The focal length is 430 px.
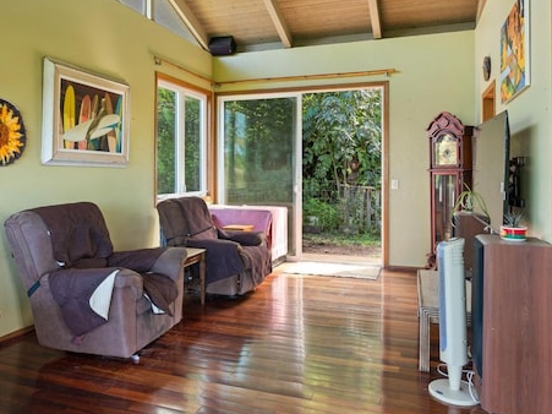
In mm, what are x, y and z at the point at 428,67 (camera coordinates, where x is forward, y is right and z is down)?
(5108, 1830, -1668)

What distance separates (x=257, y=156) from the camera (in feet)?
19.2

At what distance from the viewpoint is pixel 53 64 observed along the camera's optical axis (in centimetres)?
319

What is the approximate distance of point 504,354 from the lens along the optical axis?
6.91 feet

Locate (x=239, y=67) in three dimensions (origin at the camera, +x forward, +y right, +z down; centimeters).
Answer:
(579, -51, -191)

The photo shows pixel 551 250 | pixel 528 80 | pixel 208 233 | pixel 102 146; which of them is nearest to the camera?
pixel 551 250

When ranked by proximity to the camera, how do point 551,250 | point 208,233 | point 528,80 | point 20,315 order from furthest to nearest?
point 208,233 > point 20,315 > point 528,80 > point 551,250

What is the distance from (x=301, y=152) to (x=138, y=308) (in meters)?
3.47

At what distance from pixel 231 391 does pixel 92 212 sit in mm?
1781

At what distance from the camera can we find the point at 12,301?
306 centimetres

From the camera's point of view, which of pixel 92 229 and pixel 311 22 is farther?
pixel 311 22

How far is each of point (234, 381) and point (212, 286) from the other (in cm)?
167

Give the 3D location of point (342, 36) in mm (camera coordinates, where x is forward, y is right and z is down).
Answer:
(5529, 861, -2235)

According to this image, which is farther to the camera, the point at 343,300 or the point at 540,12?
the point at 343,300

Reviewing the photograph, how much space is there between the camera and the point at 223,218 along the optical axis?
17.0 ft

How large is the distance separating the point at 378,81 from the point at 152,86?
2730 mm

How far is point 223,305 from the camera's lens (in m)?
3.88

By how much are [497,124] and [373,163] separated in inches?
185

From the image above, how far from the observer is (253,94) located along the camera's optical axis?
228 inches

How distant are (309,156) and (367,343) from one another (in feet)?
14.7

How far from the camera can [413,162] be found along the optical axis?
5221 millimetres

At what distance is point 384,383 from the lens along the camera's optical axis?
2448mm

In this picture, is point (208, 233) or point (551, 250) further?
point (208, 233)
